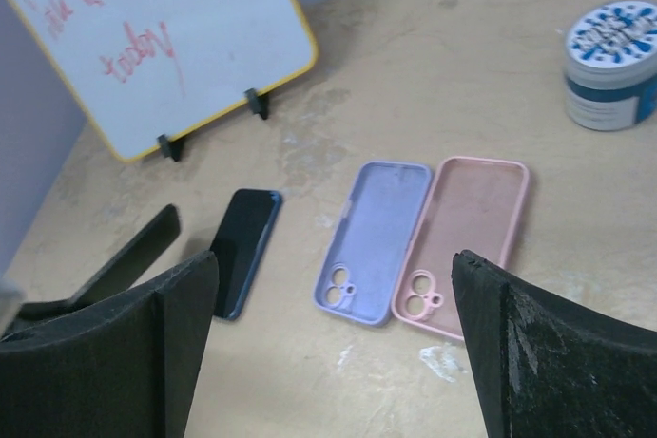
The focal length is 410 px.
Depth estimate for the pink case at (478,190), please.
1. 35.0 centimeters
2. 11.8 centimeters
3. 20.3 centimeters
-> 1
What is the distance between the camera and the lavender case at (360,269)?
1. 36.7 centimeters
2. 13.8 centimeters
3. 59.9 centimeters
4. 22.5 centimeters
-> 1
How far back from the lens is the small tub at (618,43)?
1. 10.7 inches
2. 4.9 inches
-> 1
